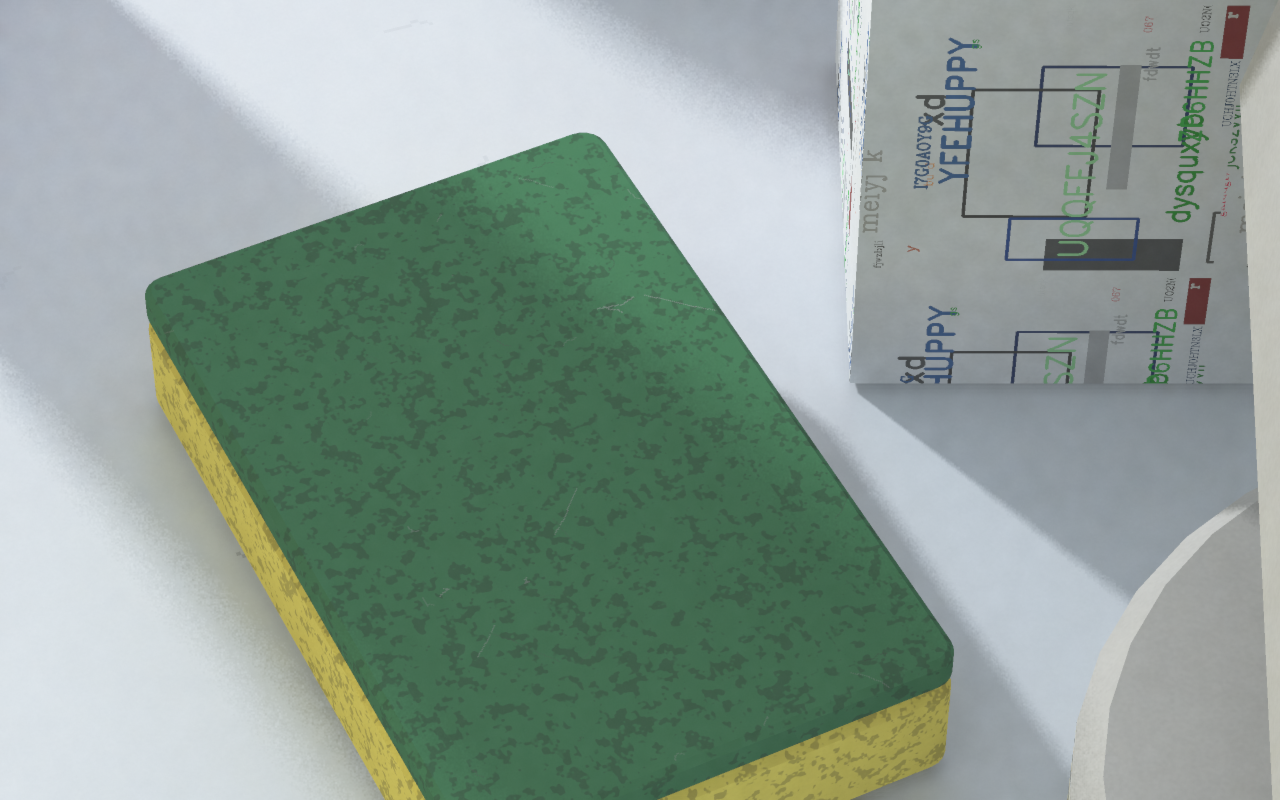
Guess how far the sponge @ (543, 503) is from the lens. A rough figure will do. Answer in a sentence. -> The camera sees the sponge @ (543, 503) at a depth of 624 mm.
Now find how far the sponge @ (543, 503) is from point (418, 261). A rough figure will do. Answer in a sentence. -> A string stretched from point (418, 261) to the sponge @ (543, 503) would measure 50 mm.
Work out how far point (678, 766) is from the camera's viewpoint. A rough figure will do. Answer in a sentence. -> The distance from the camera to point (678, 766) is 594 mm.
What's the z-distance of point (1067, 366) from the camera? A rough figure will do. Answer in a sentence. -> The image puts point (1067, 366) at a depth of 668 mm.
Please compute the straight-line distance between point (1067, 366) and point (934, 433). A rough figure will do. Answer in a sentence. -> The real-world distance between point (1067, 366) and point (934, 433) is approximately 22 mm.
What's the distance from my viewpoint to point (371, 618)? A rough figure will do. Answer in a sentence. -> From the viewpoint of this photo, point (371, 618) is 610 mm away.
